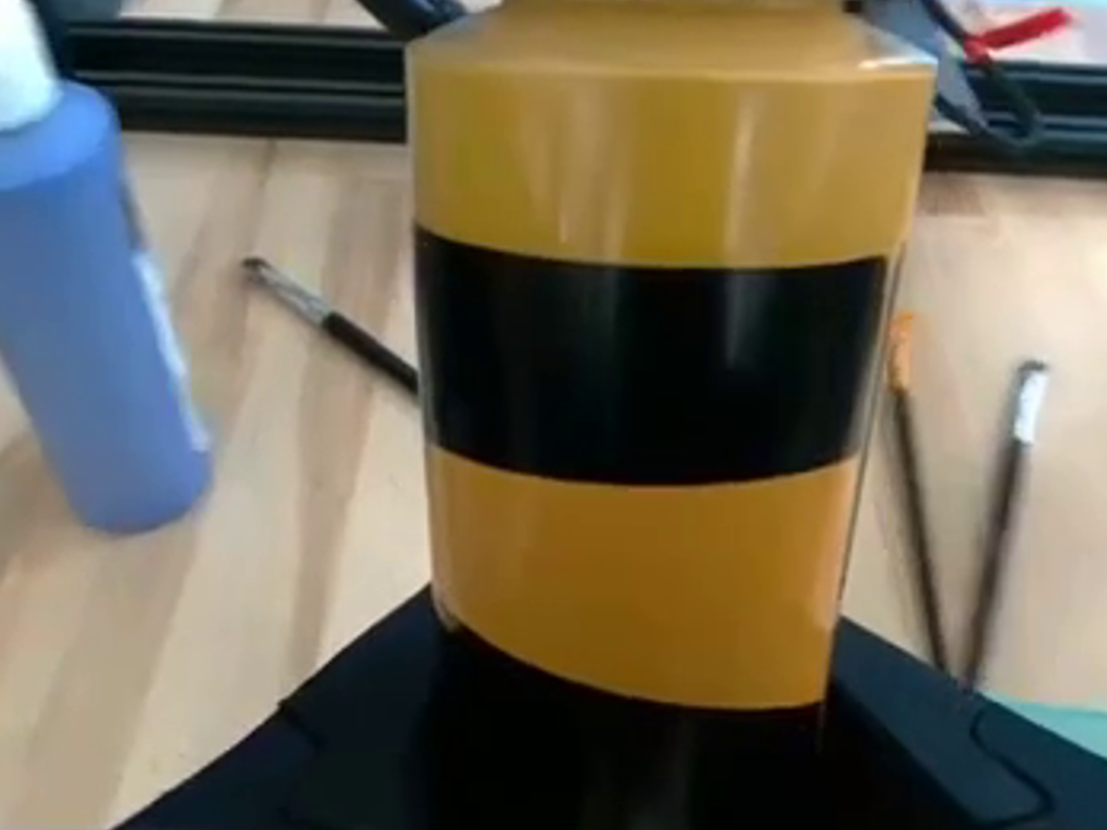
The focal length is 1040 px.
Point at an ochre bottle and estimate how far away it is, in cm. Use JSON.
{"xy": [668, 119], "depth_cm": 5.8}
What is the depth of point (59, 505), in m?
0.345
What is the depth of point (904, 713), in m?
0.074
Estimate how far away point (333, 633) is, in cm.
31.5
